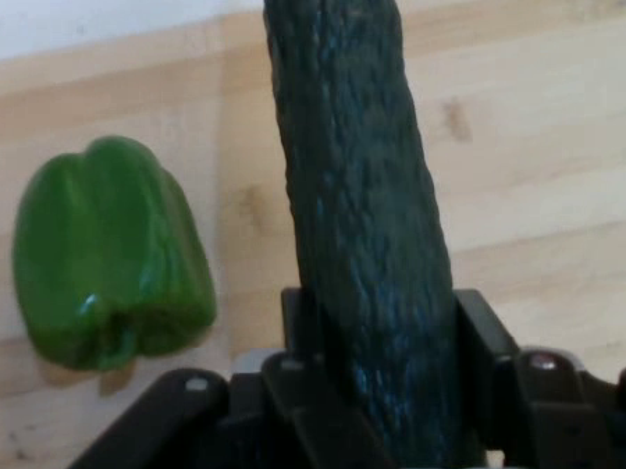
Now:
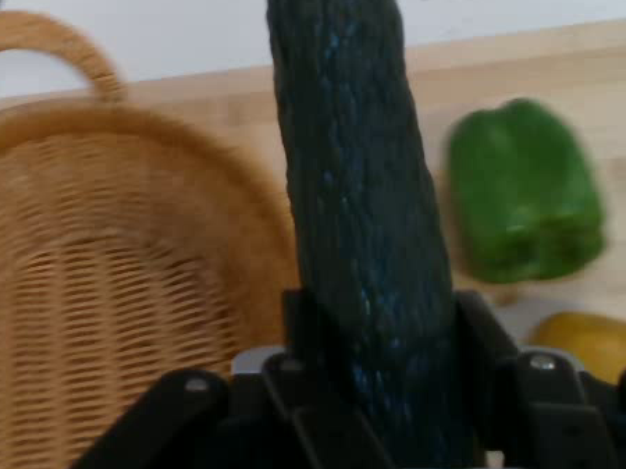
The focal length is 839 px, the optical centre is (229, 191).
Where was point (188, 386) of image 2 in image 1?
on the gripper
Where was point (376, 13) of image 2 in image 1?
moved
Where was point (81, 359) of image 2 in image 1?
out of view
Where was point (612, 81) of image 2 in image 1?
[251, 91]
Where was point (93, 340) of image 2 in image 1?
out of view
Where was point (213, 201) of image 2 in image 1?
out of view
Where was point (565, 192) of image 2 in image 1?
[144, 266]
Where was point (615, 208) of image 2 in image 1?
[246, 249]
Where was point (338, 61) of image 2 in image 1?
moved
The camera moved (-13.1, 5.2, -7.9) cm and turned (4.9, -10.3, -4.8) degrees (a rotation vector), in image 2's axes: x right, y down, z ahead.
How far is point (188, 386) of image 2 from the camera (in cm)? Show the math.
Match in image 1: it moves with the camera, so can't triangulate
Depth: about 13.1 cm
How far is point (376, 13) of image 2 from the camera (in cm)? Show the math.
Match in image 1: it moved, so can't triangulate
Depth: about 16.4 cm
